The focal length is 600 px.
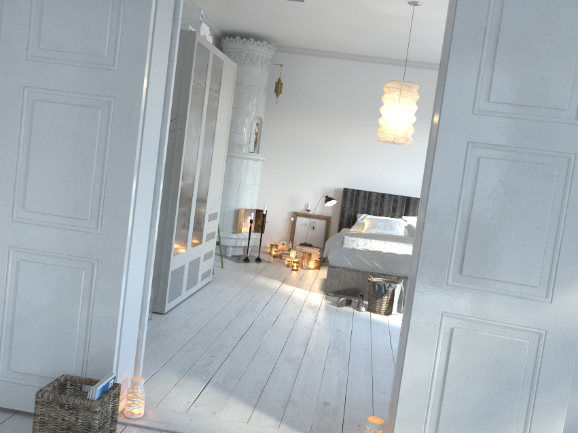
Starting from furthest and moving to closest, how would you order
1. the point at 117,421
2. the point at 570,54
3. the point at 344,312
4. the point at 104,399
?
the point at 344,312, the point at 117,421, the point at 104,399, the point at 570,54

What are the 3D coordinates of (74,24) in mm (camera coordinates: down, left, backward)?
(-830, 927, -2633)

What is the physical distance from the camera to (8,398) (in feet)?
9.20

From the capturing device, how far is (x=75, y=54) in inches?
104

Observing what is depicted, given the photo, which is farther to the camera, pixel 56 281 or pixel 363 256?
pixel 363 256

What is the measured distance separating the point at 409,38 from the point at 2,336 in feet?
17.3

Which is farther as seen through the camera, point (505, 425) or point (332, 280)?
point (332, 280)

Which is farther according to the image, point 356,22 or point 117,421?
point 356,22

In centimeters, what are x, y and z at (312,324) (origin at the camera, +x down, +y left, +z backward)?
(89, -20, -498)

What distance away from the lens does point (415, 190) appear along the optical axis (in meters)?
8.06

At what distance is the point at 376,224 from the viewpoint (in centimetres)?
736

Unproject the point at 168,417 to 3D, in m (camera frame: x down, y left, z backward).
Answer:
(0.97, 0.58, -2.93)

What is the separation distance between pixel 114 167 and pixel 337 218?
227 inches

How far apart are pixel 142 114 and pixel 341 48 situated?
5.47 m

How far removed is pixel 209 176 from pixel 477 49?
318cm

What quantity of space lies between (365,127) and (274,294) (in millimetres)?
3158

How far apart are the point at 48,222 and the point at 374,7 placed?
12.9ft

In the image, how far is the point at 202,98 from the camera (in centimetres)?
493

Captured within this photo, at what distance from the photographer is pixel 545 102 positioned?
2.36m

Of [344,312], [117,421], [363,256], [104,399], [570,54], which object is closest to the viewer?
[570,54]

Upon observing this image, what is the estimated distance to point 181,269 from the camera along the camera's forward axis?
5007mm

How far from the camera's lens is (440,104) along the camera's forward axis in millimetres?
2558

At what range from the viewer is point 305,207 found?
828 centimetres
